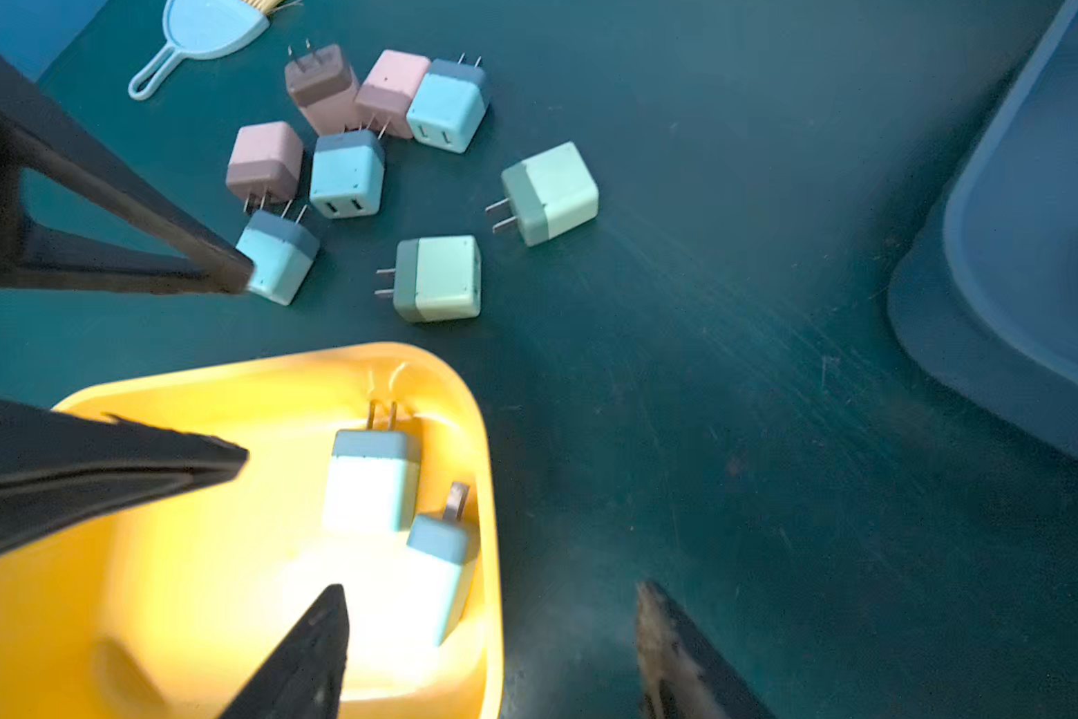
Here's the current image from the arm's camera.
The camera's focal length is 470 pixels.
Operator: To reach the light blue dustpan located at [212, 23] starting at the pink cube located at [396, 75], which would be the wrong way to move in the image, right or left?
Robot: Right
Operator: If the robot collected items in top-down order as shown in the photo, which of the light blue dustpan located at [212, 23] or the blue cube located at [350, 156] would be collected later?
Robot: The blue cube
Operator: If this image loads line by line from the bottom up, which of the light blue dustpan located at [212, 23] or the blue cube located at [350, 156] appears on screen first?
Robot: The blue cube
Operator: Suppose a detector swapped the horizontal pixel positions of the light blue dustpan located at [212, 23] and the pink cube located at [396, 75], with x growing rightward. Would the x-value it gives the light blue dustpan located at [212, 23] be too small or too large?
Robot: Too large
